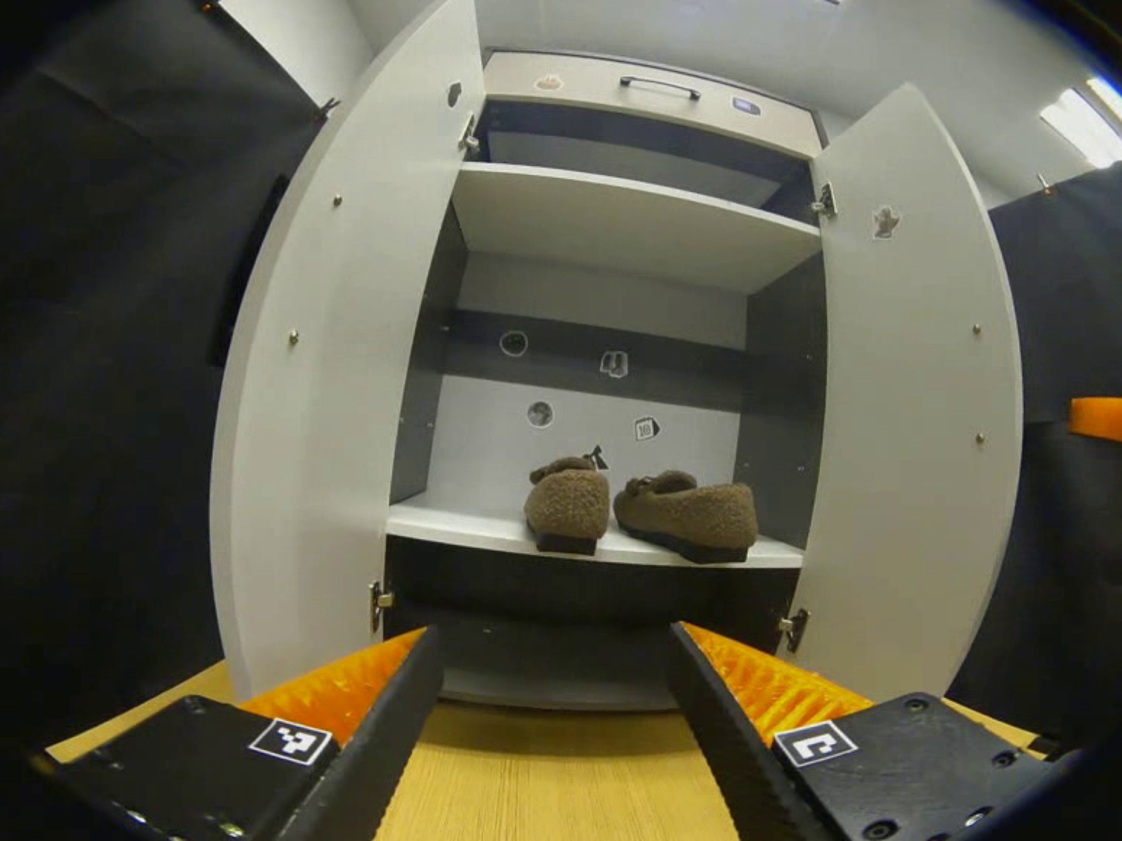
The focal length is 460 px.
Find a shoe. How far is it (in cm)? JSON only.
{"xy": [566, 506], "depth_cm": 40.3}
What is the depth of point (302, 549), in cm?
24.8
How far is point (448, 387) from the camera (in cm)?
72.8
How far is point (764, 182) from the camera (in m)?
0.587
